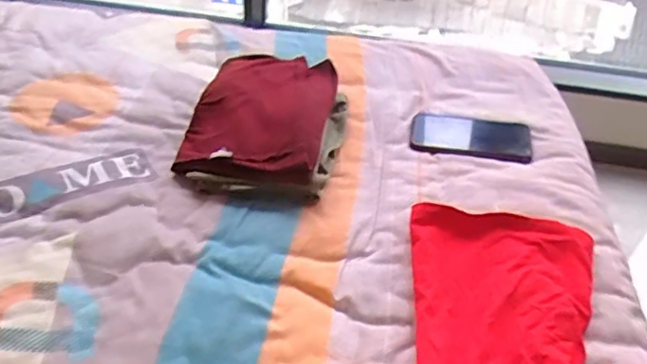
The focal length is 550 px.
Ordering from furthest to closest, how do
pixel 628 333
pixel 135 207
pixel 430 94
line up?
pixel 430 94 > pixel 135 207 > pixel 628 333

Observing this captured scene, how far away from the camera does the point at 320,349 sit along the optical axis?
0.530 metres

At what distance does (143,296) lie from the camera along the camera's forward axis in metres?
0.541

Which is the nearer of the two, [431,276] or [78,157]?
[431,276]

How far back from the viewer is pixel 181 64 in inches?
35.64

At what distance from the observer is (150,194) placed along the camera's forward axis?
0.682m

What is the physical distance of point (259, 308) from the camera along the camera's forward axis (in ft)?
1.807

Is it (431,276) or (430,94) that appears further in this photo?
(430,94)

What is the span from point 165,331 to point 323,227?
8.61 inches

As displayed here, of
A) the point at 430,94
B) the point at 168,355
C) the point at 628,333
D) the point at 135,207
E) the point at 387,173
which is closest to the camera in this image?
the point at 168,355

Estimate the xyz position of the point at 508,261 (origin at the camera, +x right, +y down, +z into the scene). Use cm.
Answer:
(19.4, 8.4, 60.2)

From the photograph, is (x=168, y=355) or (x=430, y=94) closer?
(x=168, y=355)

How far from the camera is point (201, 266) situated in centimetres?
59.3

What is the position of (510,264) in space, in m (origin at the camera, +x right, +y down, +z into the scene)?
(0.196, 0.087, 0.598)

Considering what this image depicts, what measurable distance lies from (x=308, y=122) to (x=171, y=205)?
7.91 inches

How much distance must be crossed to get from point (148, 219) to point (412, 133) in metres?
0.388

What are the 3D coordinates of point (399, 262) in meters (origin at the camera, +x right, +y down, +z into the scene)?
(0.084, 0.089, 0.623)

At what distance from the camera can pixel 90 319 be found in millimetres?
525

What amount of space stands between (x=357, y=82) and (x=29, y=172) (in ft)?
1.641

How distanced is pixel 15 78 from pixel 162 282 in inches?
20.18

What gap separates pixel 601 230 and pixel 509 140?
0.573 ft

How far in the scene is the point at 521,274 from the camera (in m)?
0.589

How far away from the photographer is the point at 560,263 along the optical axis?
2.003 feet
